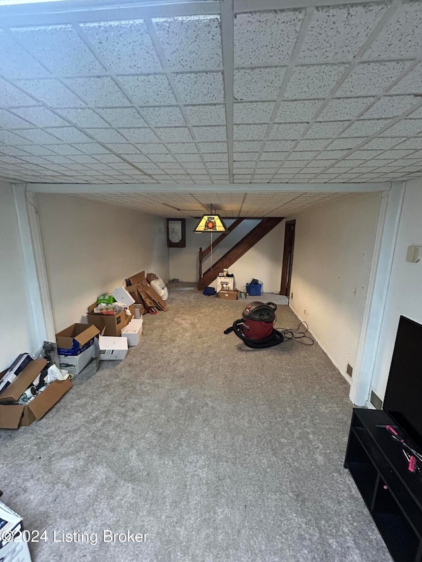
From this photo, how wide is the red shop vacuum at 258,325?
Around 0.54 metres, I'd say.
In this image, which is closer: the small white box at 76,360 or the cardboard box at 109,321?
The small white box, by the look of it.
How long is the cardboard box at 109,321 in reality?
Maybe 0.46 metres.
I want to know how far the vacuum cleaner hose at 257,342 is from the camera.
About 3.05 metres from the camera.
